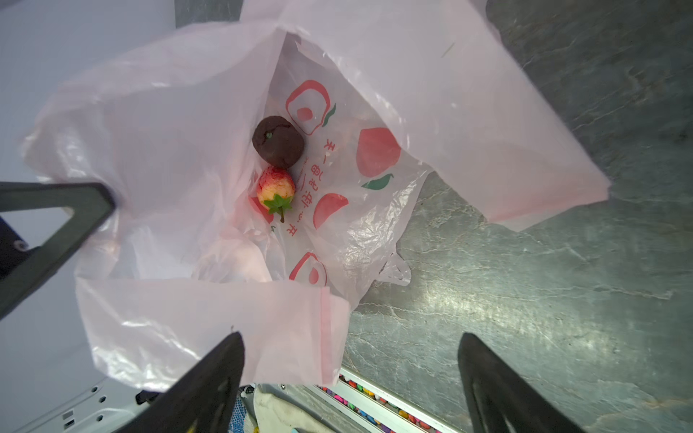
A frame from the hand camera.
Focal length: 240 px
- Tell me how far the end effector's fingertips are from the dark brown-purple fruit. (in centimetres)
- Approximately 25.2 cm
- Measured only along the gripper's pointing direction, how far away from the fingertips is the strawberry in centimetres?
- Approximately 22.5 cm
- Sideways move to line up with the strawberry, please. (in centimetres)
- 9.4 cm to the left
